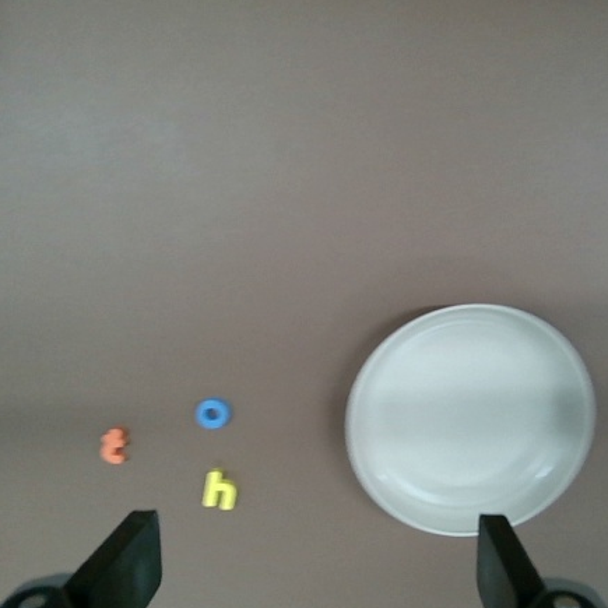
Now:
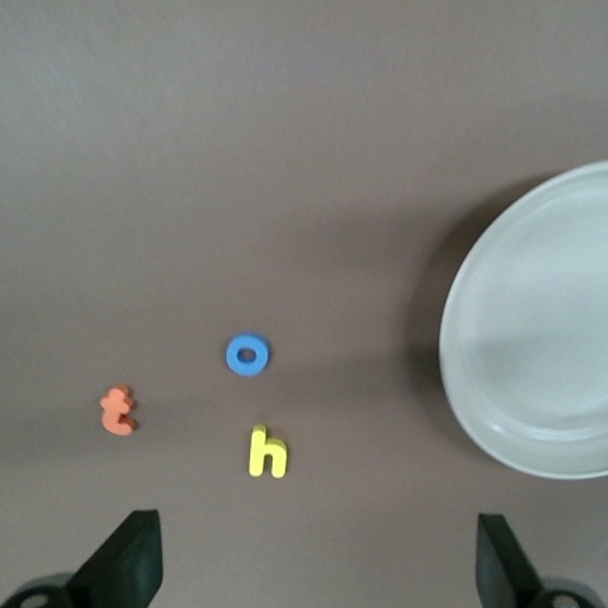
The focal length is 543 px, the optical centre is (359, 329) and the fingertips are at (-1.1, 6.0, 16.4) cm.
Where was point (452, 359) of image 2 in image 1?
[358, 433]
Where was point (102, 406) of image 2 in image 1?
[103, 440]
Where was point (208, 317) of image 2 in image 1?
[188, 384]
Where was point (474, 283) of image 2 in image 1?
[379, 376]
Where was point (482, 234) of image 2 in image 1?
[386, 339]
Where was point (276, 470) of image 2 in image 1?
[226, 504]
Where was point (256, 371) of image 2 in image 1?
[218, 426]
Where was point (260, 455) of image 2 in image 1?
[214, 491]
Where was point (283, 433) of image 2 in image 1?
[234, 476]
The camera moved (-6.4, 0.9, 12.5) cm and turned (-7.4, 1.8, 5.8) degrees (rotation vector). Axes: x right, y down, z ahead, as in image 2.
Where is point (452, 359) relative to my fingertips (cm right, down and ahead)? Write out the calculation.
In image 1: (358, 433)
Lens distortion: small
Without the rotation = (358, 433) rotated by (7.4, -1.8, -5.8) degrees = (348, 362)
Shift in x = 348 - 452 = -104 px
Pixels from centre = 348 - 359 = -11 px
Depth = (focal length * move right - pixels from centre * move ahead) / shift = (543 * (-6.4) - (-11) * 12.5) / (-104) = (-3475.2 - (-137.5)) / (-104) = -3337.7 / (-104) = 32.1 cm
Right of the camera = (x - centre x) * depth / focal length = (452 - 359) * 32.1 / 543 = 5.5 cm
Down from the camera = (y - centre y) * depth / focal length = (359 - 329) * 32.1 / 543 = 1.8 cm
Offset = (right, down, depth) - fingertips = (5.5, 1.8, 32.1) - (-1.1, 6.0, 16.4) = (6.6, -4.2, 15.7) cm
Between the fingers? no
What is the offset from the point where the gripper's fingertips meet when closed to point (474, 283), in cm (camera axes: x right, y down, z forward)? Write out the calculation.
In image 1: (379, 376)
Lens distortion: small
Without the rotation = (379, 376) rotated by (7.4, -1.8, -5.8) degrees = (363, 304)
Shift in x = 363 - 474 = -111 px
Pixels from centre = 363 - 359 = 4 px
Depth = (focal length * move right - pixels from centre * move ahead) / shift = (543 * (-6.4) - 4 * 12.5) / (-111) = (-3475.2 - 50) / (-111) = -3525.2 / (-111) = 31.8 cm
Right of the camera = (x - centre x) * depth / focal length = (474 - 359) * 31.8 / 543 = 6.7 cm
Down from the camera = (y - centre y) * depth / focal length = (283 - 329) * 31.8 / 543 = -2.7 cm
Offset = (right, down, depth) - fingertips = (6.7, -2.7, 31.8) - (-1.1, 6.0, 16.4) = (7.8, -8.7, 15.4) cm
Between the fingers? no
